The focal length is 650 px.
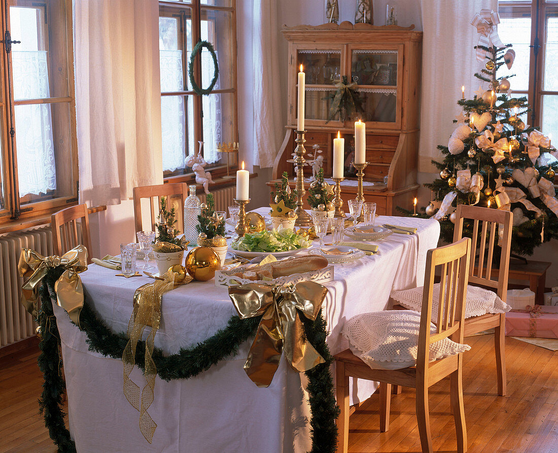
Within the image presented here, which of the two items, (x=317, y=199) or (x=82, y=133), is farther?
(x=82, y=133)

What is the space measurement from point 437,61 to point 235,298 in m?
3.07

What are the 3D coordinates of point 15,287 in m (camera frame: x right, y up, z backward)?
(-1.33, -0.31, -3.30)

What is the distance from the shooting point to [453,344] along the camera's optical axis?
7.61ft

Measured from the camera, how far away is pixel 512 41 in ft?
14.5

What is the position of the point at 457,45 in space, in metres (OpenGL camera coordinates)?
(1.18, 1.20, -4.32)

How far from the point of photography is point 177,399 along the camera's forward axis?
2131 millimetres

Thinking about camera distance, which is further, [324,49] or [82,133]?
[324,49]

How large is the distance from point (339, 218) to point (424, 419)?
924 millimetres

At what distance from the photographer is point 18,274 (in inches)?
130

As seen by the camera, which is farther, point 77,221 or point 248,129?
point 248,129

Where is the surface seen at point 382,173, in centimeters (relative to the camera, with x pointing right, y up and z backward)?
(74, 38, -467)

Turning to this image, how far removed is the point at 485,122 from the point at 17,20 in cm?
264

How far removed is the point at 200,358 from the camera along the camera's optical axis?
197cm

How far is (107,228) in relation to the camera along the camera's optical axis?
3.70 m

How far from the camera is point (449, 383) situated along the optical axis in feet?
10.4

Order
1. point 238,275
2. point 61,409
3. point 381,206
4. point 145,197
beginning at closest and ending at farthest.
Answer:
point 238,275
point 61,409
point 145,197
point 381,206

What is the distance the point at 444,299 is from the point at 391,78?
233 centimetres

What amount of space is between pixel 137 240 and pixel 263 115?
2597mm

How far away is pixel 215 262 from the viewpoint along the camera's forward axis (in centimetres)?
216

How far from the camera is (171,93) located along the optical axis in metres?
4.38

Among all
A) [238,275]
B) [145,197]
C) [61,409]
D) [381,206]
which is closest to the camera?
[238,275]

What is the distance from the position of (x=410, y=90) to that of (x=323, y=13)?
3.35 feet
